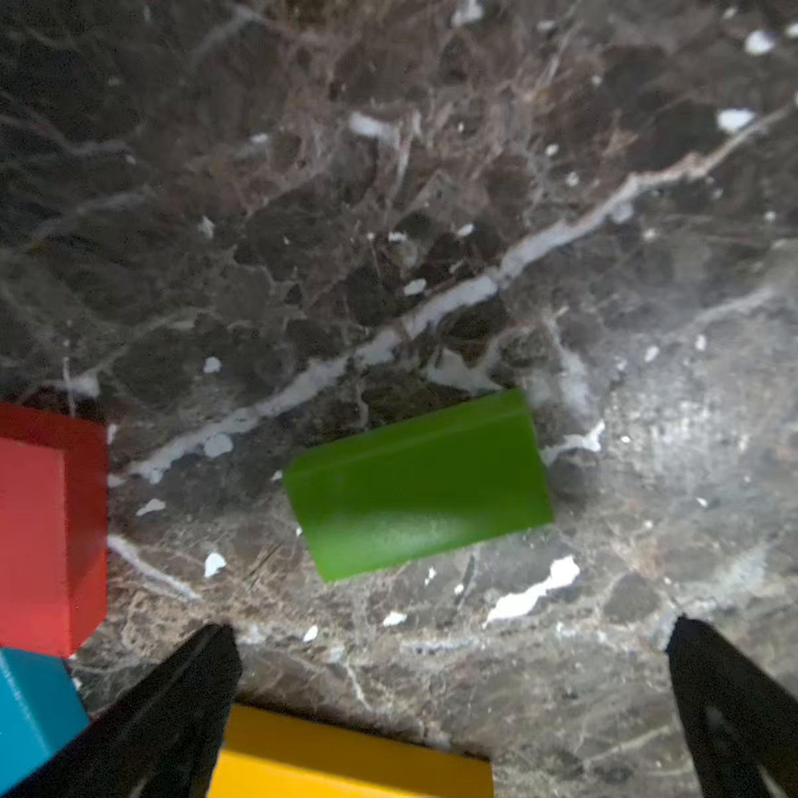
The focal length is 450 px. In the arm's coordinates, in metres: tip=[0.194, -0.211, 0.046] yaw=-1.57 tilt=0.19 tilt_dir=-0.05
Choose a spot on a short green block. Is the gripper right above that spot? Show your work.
Short green block: at (418, 483)
Spot straight below the gripper: (445, 543)
Error right in the picture ≈ -0.006 m
Error up in the picture ≈ 0.027 m
Picture right, in the arm's axes = (cos(yaw), sin(yaw)) = (cos(-1.57), sin(-1.57)) = (0.001, -1.000)
Picture up, in the arm's axes = (-sin(yaw), cos(yaw)) = (1.000, 0.001)
Move = error right * picture right + error up * picture up = -0.006 * (0.001, -1.000) + 0.027 * (1.000, 0.001) = (0.027, 0.006) m
Target = tip + move = (0.194, -0.211) + (0.027, 0.006) = (0.221, -0.205) m
Distance to move = sqrt(0.027^2 + 0.006^2) = 0.028 m
Lined up (within 0.02 m)? 0.028 >= 0.02, so no
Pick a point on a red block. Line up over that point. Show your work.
Red block: at (25, 526)
Spot straight below the gripper: (445, 543)
Error right in the picture ≈ -0.104 m
Error up in the picture ≈ 0.014 m
Picture right, in the arm's axes = (cos(yaw), sin(yaw)) = (cos(-1.57), sin(-1.57)) = (0.001, -1.000)
Picture up, in the arm's axes = (-sin(yaw), cos(yaw)) = (1.000, 0.001)
Move = error right * picture right + error up * picture up = -0.104 * (0.001, -1.000) + 0.014 * (1.000, 0.001) = (0.014, 0.104) m
Target = tip + move = (0.194, -0.211) + (0.014, 0.104) = (0.208, -0.107) m
Distance to move = sqrt(0.014^2 + 0.104^2) = 0.105 m
Lined up to begin with (within 0.02 m)? 0.105 >= 0.02, so no
